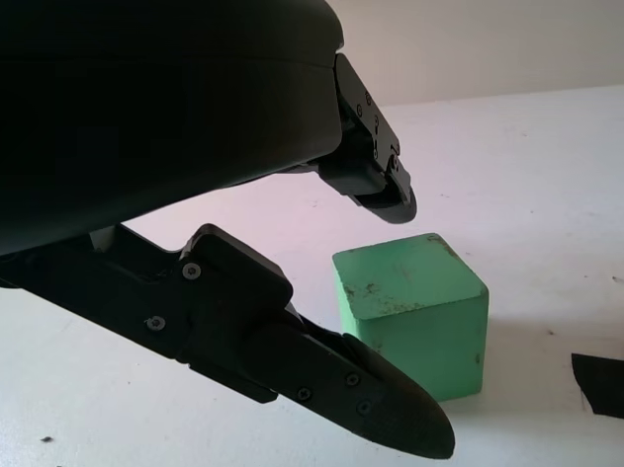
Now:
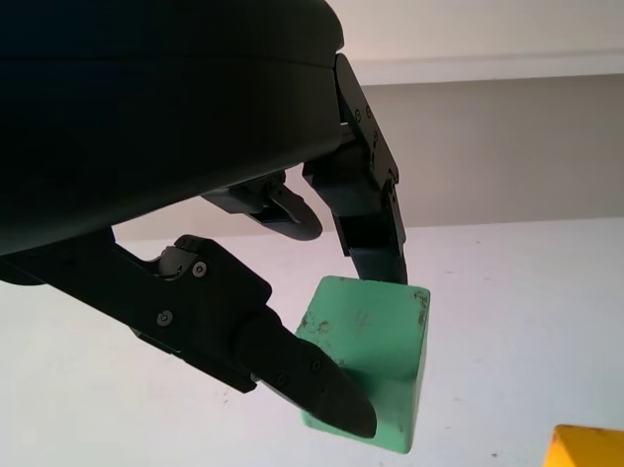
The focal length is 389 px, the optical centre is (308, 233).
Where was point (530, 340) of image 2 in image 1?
out of view
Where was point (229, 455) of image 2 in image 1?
[307, 239]
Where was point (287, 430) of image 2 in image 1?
[370, 229]
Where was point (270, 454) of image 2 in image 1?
[347, 243]
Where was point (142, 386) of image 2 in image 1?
[247, 191]
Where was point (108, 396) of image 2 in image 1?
[218, 195]
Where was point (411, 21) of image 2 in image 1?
out of view
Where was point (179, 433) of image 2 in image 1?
[268, 222]
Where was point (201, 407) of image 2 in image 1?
[292, 207]
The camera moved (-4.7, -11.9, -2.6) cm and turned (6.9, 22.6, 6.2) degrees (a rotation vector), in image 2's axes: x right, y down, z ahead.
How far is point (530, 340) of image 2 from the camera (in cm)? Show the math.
In image 1: out of view, so can't triangulate
Estimated depth ≈ 34.8 cm
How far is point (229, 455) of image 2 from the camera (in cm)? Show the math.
In image 1: (307, 239)
Lens distortion: small
Without the rotation = (307, 239) rotated by (-6.9, -22.6, -6.2) degrees = (148, 298)
Shift in y = 298 − 455 = -157 px
Pixels from centre = 298 − 233 = 65 px
Depth = (focal length × move down − pixels from centre × move ahead) / shift = (389 × (-11.9) − 65 × (-2.6)) / (-157) = (-4629.1 − (-169)) / (-157) = -4460.1 / (-157) = 28.4 cm
